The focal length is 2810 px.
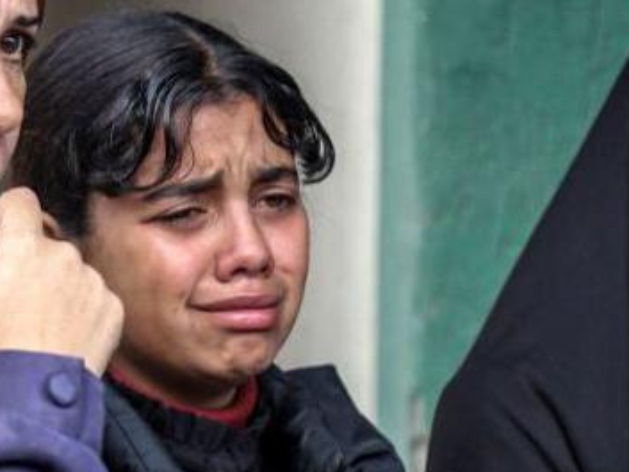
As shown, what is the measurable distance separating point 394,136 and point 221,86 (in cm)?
150

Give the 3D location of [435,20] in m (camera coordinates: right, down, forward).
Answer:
(0.20, -0.36, 4.76)

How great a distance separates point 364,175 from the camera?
482 cm

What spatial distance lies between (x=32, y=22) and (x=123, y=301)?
0.54 meters

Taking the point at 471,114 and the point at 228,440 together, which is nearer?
the point at 228,440

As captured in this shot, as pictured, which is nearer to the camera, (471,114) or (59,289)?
(59,289)

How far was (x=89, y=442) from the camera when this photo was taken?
252 centimetres

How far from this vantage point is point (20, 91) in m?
2.82

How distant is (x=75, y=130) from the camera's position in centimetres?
330

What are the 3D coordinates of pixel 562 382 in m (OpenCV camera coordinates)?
(0.31, 0.19, 3.59)

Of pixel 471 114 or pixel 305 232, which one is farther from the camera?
pixel 471 114

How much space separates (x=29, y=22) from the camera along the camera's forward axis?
2.84m

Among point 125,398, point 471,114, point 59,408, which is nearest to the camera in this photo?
point 59,408

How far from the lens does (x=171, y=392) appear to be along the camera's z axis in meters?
3.31

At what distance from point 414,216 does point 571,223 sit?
1056 mm

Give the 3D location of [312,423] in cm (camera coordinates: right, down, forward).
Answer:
(0, 22, 333)

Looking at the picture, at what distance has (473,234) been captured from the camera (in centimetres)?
483

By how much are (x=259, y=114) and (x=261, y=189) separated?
0.09m

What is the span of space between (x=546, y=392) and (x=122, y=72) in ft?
2.32

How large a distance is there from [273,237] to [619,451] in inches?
22.2

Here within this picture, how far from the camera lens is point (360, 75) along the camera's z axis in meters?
4.82

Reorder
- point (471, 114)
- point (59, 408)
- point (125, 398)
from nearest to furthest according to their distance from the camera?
point (59, 408)
point (125, 398)
point (471, 114)

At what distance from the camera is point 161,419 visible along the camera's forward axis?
325 centimetres
